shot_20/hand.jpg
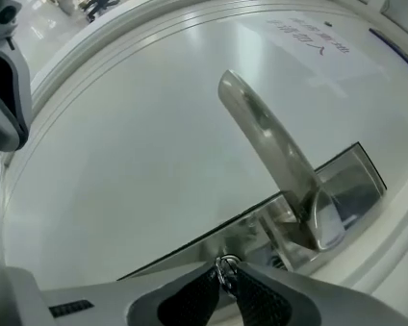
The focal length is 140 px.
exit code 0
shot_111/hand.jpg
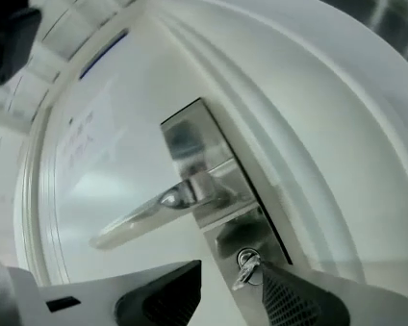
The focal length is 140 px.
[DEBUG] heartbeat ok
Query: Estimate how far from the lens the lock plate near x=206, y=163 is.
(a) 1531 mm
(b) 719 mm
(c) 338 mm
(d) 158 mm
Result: (d)
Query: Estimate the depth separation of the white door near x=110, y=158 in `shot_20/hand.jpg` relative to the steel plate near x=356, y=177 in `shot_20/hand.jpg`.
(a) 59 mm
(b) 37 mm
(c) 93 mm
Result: (c)
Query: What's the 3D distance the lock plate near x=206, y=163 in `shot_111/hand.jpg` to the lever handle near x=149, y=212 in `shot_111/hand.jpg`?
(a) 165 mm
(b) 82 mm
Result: (b)
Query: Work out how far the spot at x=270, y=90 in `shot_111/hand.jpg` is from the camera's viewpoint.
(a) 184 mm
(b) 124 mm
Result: (b)
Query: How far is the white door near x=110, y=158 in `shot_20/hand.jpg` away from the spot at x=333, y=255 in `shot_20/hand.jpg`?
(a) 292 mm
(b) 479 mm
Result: (a)
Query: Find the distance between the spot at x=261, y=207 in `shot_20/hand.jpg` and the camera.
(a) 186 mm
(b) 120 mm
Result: (b)
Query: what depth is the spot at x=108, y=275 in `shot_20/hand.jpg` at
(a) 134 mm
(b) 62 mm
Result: (a)
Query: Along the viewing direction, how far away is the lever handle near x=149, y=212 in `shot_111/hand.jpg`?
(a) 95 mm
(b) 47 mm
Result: (a)
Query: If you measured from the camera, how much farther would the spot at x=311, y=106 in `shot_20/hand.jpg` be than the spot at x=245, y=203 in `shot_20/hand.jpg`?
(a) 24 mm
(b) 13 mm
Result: (a)
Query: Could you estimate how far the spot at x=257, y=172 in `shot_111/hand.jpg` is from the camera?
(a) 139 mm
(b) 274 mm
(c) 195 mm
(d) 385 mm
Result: (a)
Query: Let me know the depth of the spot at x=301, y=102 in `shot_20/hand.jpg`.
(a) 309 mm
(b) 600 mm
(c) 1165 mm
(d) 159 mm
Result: (d)
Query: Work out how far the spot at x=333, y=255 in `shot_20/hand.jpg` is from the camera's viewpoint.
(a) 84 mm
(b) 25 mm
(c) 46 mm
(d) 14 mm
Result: (a)
